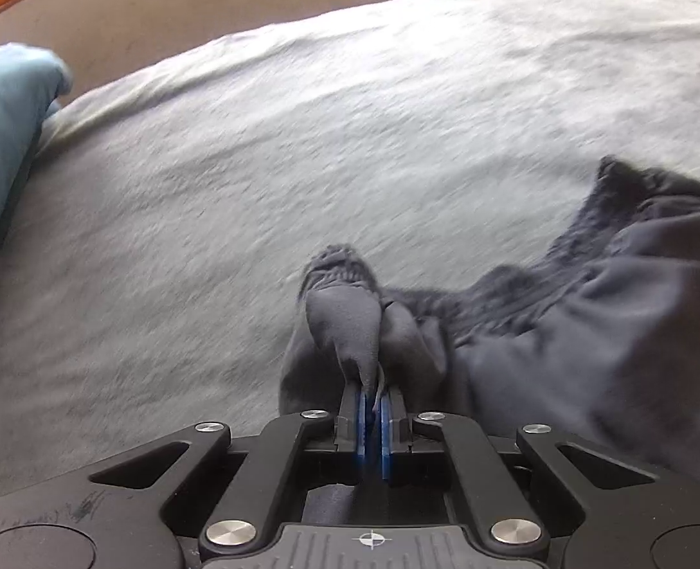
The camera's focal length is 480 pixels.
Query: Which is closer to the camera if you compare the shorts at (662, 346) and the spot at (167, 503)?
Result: the spot at (167, 503)
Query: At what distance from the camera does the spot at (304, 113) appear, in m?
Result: 0.396m
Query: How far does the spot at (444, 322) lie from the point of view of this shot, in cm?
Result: 23.2cm
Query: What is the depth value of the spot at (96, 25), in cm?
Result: 93.7cm
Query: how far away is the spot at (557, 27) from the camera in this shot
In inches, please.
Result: 18.9in
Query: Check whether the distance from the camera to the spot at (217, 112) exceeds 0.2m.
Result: yes
